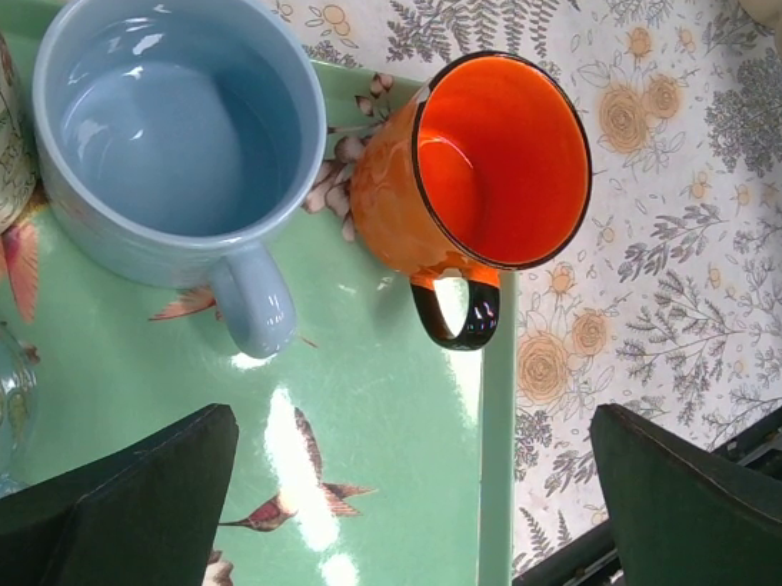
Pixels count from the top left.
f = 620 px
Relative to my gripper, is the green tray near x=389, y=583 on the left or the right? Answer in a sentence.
In this image, the green tray near x=389, y=583 sits on the gripper's left.
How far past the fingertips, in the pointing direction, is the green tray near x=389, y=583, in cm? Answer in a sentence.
The remaining forward travel before the fingers are even with the green tray near x=389, y=583 is 2 centimeters.
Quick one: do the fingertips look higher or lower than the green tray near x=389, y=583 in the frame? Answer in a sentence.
In the frame, the fingertips appear higher than the green tray near x=389, y=583.
